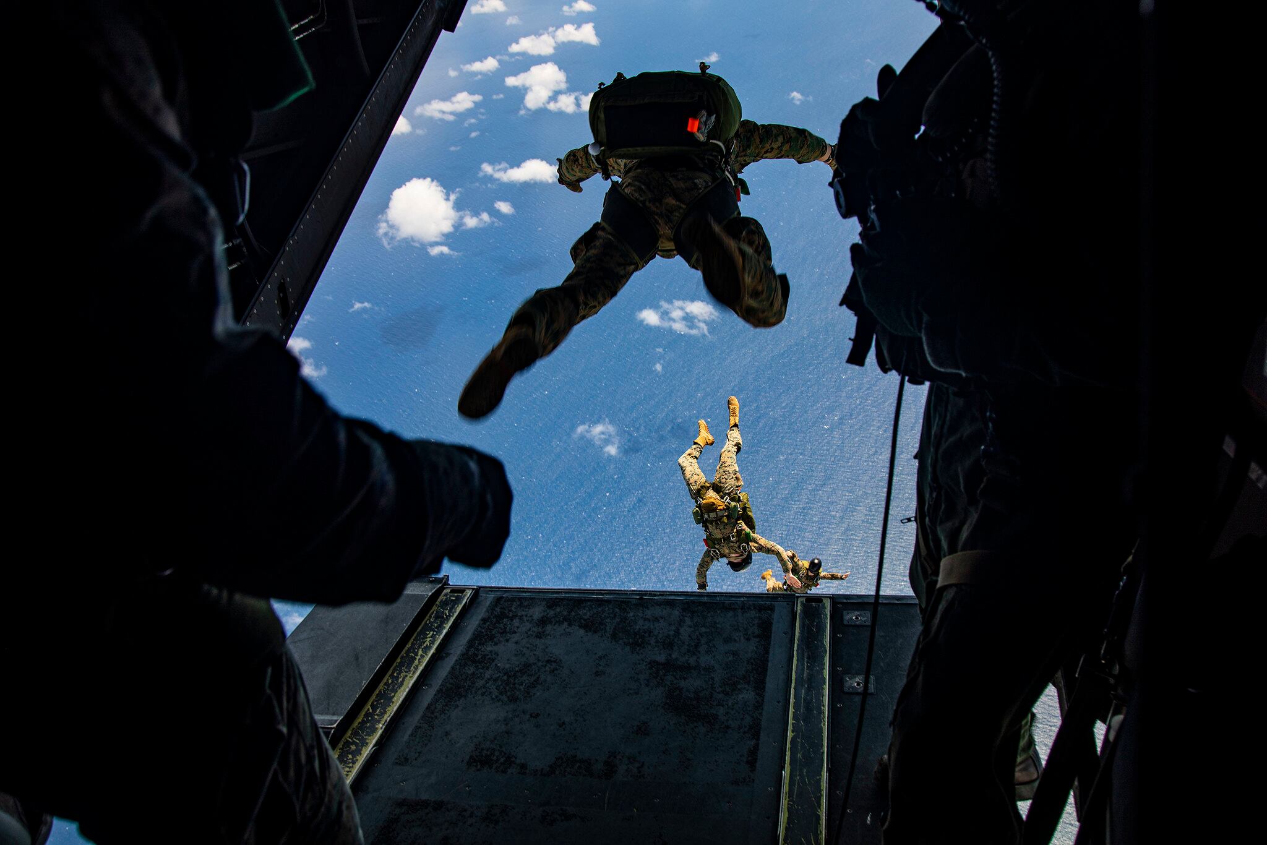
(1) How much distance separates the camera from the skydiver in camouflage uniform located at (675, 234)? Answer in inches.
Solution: 113.0
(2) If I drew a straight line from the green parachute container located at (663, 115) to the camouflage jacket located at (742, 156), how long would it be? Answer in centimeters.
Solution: 43.9
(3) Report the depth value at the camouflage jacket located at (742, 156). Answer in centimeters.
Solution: 316.0
